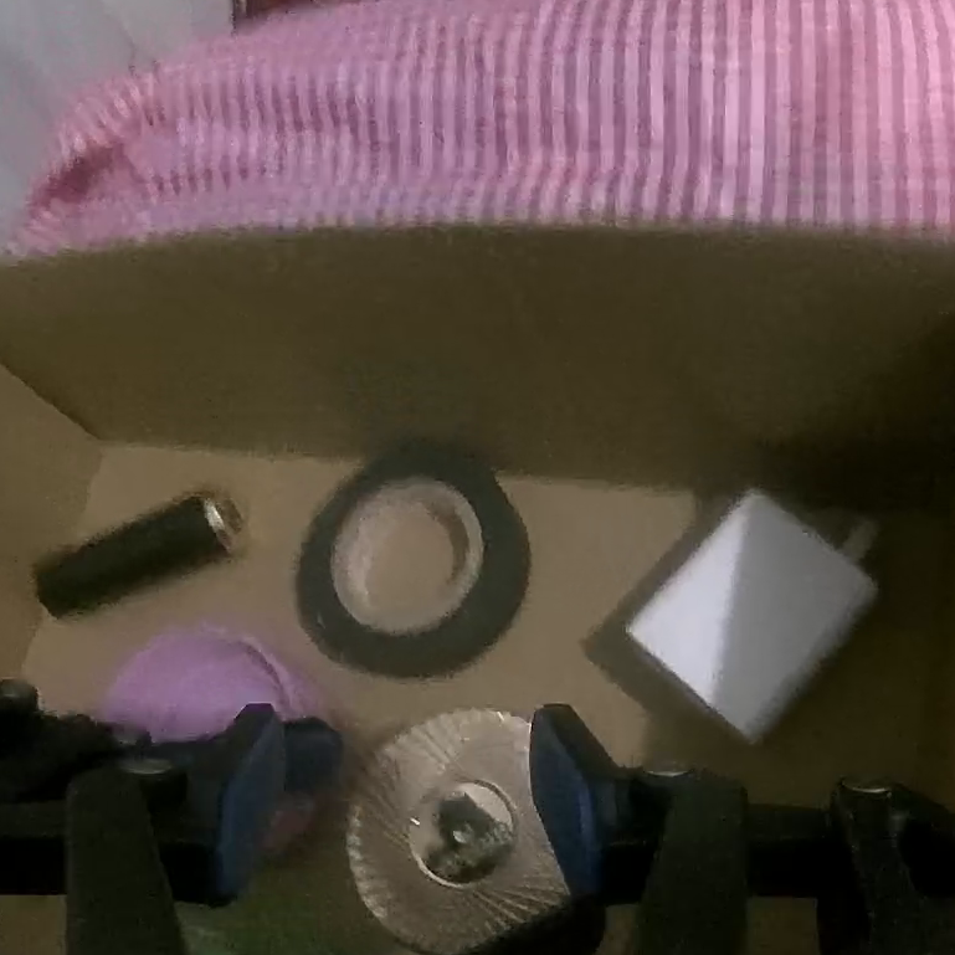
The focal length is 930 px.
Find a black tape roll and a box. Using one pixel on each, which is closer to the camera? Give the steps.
Black tape roll: at (439, 479), depth ≈ 26.1 cm
Box: at (638, 379), depth ≈ 20.0 cm
Comparison: 20.0 < 26.1
Closer to the camera: box
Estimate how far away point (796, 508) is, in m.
0.229
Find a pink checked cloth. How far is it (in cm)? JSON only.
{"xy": [894, 92], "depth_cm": 25.4}
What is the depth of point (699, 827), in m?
0.082
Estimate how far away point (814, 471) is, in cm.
20.9
